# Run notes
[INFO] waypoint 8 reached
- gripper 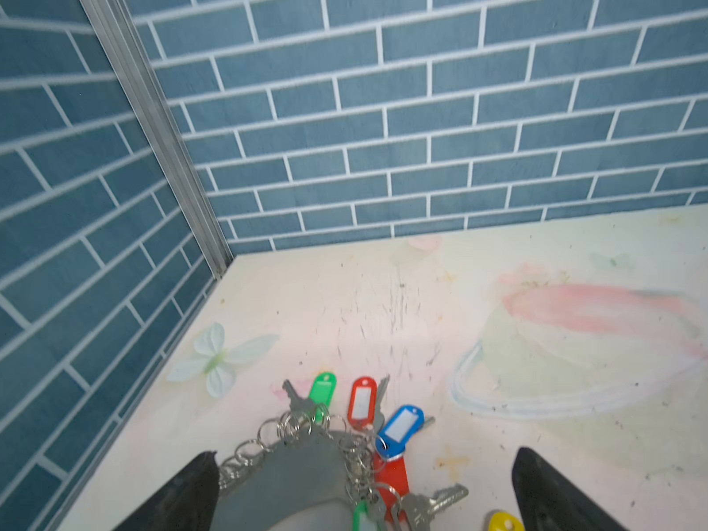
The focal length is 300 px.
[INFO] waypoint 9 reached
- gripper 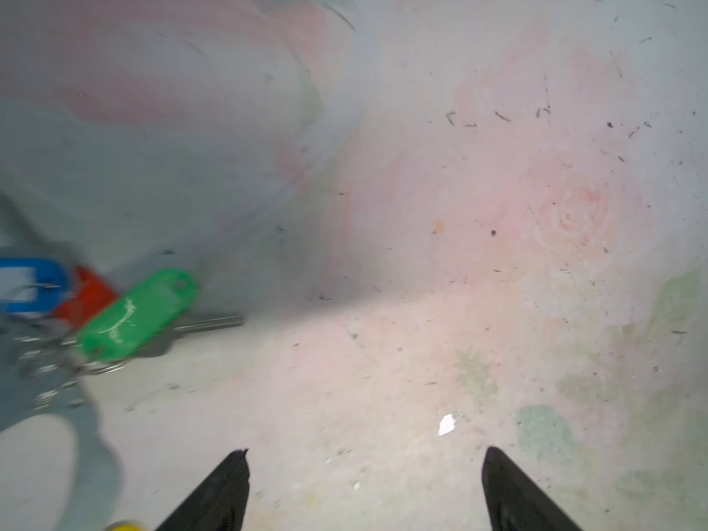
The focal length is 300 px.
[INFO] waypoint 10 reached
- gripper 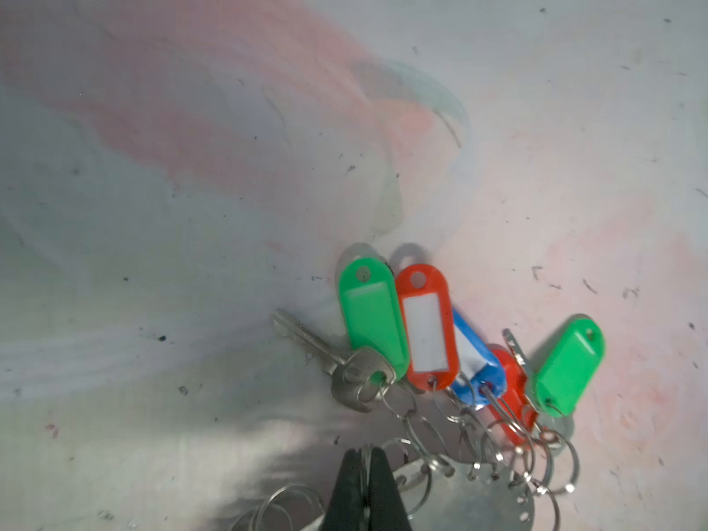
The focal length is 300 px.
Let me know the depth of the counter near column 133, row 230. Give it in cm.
10.9 cm
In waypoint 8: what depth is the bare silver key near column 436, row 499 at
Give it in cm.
18.8 cm
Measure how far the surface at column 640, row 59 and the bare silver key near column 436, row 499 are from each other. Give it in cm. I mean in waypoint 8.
52.1 cm
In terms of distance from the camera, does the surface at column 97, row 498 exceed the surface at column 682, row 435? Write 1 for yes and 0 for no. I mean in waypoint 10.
0
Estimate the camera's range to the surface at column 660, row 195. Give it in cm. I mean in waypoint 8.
45.4 cm
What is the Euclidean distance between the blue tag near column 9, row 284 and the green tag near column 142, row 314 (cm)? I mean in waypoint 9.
5.9 cm
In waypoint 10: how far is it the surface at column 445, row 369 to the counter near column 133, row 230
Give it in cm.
12.8 cm
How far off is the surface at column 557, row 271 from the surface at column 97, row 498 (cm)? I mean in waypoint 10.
20.4 cm
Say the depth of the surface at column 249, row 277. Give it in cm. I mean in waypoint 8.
45.6 cm
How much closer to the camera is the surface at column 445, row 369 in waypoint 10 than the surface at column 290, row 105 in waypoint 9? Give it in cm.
3.4 cm
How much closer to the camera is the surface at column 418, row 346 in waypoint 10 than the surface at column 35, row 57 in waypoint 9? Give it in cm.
2.1 cm
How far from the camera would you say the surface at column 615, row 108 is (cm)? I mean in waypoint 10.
14.6 cm
